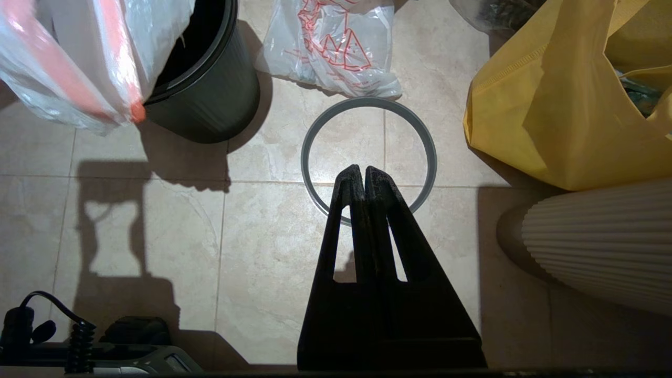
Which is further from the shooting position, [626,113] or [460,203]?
[460,203]

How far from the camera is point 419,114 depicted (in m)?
0.655

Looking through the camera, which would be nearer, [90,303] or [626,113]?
[626,113]

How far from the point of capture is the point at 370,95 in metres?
0.648

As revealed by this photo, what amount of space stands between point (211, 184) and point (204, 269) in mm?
160

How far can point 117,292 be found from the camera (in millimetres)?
620

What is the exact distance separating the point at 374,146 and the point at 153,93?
385 millimetres

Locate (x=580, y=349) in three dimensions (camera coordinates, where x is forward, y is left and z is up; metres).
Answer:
(0.602, -0.446, -0.301)

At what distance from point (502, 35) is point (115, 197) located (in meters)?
0.819

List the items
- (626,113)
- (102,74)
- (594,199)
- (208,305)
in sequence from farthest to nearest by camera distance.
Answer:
(208,305) → (594,199) → (626,113) → (102,74)

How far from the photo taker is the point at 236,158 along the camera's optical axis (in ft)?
2.150

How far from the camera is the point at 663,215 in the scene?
0.309m

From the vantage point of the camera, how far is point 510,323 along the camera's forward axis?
60.8 centimetres

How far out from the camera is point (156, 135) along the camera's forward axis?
0.663m

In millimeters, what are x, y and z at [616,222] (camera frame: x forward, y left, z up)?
(361, -305, -42)

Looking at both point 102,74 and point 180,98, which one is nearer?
point 102,74

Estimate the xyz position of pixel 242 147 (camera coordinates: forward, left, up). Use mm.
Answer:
(659, 183, 74)

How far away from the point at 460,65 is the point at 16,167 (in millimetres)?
893

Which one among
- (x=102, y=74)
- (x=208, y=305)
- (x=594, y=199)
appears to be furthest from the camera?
(x=208, y=305)

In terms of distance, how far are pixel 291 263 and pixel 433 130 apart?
0.369m

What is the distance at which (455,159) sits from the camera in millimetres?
643

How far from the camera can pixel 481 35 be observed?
0.670m

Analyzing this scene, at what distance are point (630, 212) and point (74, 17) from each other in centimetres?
56.6
